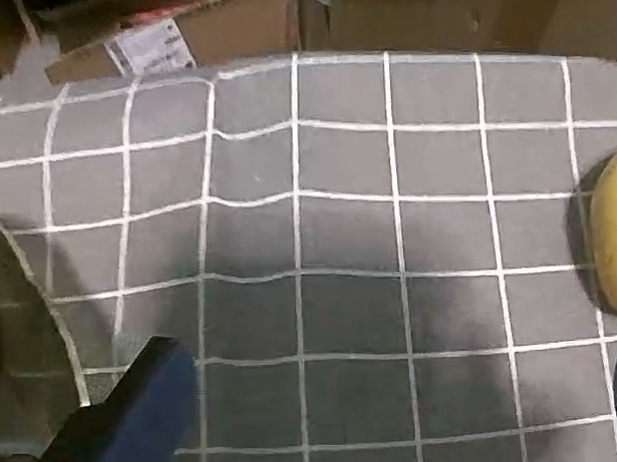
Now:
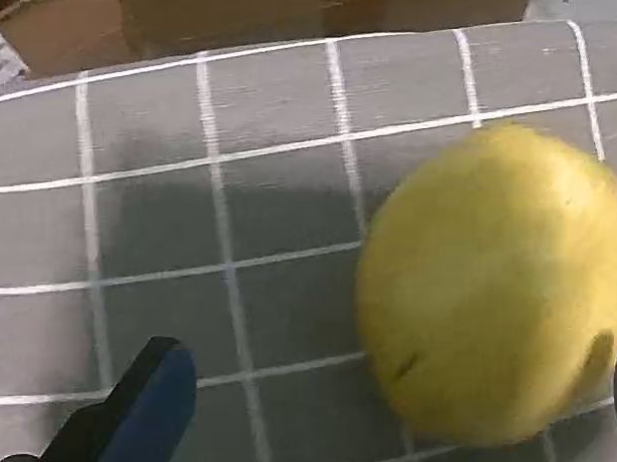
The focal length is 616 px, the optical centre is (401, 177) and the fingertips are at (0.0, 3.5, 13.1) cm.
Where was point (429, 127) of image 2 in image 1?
out of view
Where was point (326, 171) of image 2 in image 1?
[555, 145]
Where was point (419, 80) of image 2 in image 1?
[616, 93]
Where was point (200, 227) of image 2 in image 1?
[473, 170]
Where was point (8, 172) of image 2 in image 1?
[324, 113]
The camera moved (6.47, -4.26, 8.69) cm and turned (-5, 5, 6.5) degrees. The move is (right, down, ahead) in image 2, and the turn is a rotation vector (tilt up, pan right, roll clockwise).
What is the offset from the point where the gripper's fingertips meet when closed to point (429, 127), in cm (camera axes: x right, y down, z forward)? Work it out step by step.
Match in image 1: out of view, so can't triangulate
Depth ≈ 18.9 cm
Right of the camera = (x - centre x) × depth / focal length = (429 - 401) × 18.9 / 616 = 0.9 cm
Down from the camera = (y - centre y) × depth / focal length = (127 - 177) × 18.9 / 616 = -1.5 cm
From the fingertips = (right, down, depth) - fingertips = (0.9, -1.5, 18.9) - (0.0, 3.5, 13.1) = (0.9, -5.0, 5.8) cm
Between the fingers? no
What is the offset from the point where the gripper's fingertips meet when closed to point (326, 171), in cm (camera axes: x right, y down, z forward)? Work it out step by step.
Match in image 1: (555, 145)
Lens distortion: small
Without the rotation = (555, 145) rotated by (5, -5, -6.5) degrees = (493, 78)
Parallax in x = 493 - 326 = 167 px
Pixels from centre = 493 - 401 = 92 px
Depth = (focal length × move right - pixels from centre × move ahead) / parallax = (616 × 6.47 - 92 × 8.69) / 167 = (3985.52 - 799.48) / 167 = 3186.04 / 167 = 19.1 cm
Right of the camera = (x - centre x) × depth / focal length = (326 - 401) × 19.1 / 616 = -2.3 cm
Down from the camera = (y - centre y) × depth / focal length = (171 - 177) × 19.1 / 616 = -0.2 cm
From the fingertips = (right, down, depth) - fingertips = (-2.3, -0.2, 19.1) - (0.0, 3.5, 13.1) = (-2.3, -3.7, 6.0) cm
Between the fingers? no
